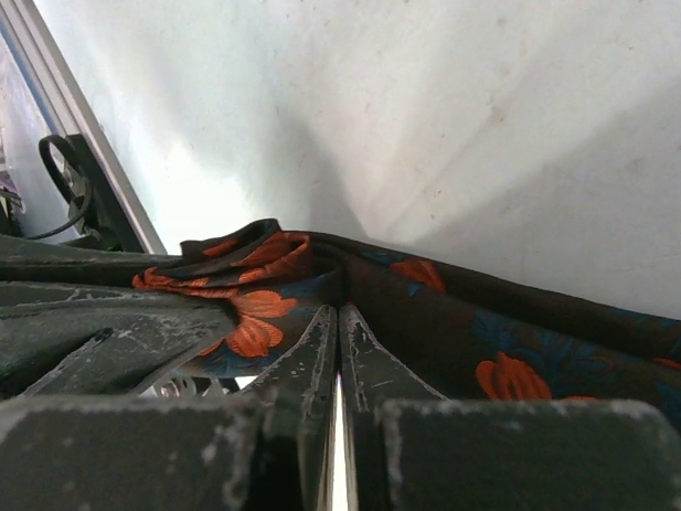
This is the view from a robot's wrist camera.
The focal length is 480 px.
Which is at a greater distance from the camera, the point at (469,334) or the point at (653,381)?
point at (469,334)
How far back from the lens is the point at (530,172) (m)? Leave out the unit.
0.10
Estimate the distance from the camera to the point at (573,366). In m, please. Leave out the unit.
0.10
